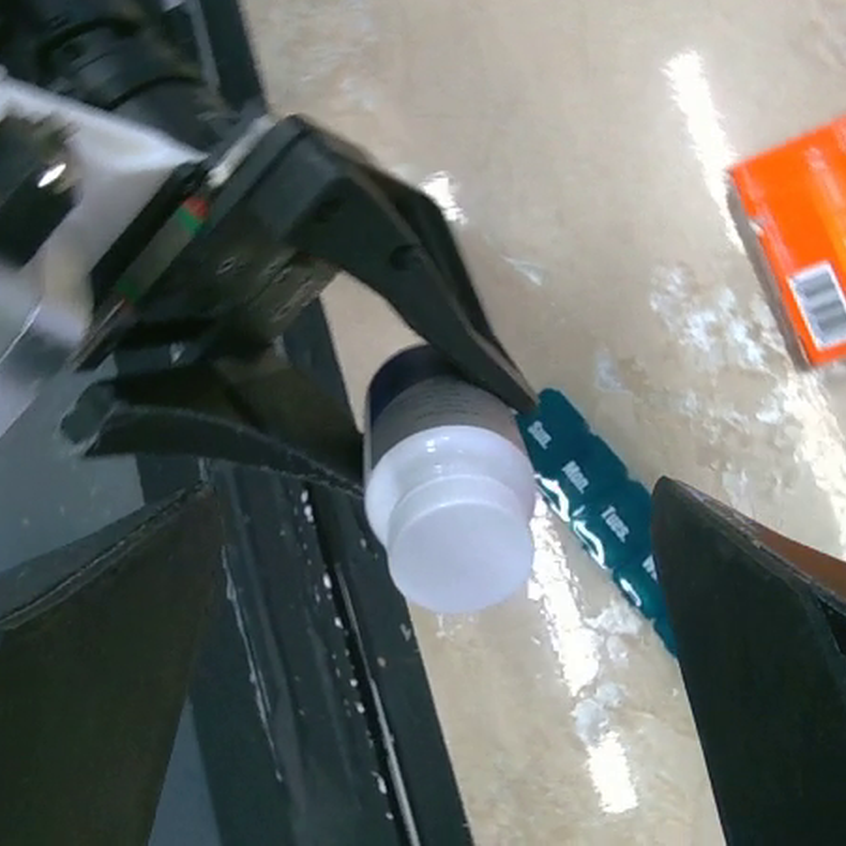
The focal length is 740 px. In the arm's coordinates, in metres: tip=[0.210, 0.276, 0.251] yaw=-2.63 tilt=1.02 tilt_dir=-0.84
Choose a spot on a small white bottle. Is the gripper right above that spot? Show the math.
Small white bottle: pixel (449, 499)
Where the gripper would land: (489, 493)
Gap right in the picture: about -0.009 m
Gap up in the picture: about -0.002 m
Picture right, in the arm's axes = (cos(yaw), sin(yaw)) = (cos(-2.63), sin(-2.63)) = (-0.872, -0.490)
Picture up, in the arm's axes = (-sin(yaw), cos(yaw)) = (0.490, -0.872)
Move = gap right * picture right + gap up * picture up = -0.009 * (-0.872, -0.490) + (-0.002) * (0.490, -0.872) = (0.007, 0.006) m
New position = tip + move = (0.210, 0.276) + (0.007, 0.006) = (0.217, 0.282) m
Distance to move = sqrt(0.007^2 + 0.006^2) = 0.009 m
Lined up (within 0.02 m)? 0.009 < 0.02, so yes
